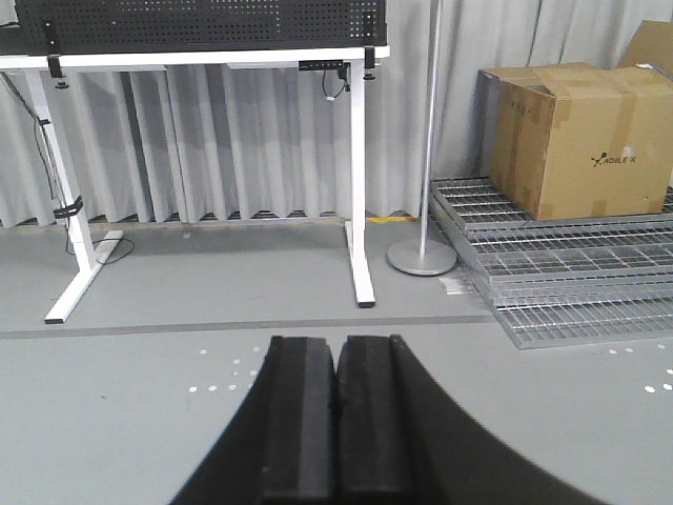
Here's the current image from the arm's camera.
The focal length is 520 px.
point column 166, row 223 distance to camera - 95 inches
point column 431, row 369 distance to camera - 59 inches
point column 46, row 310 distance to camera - 71 inches
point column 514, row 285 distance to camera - 68 inches
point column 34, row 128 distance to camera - 87 inches
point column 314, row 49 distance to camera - 58 inches
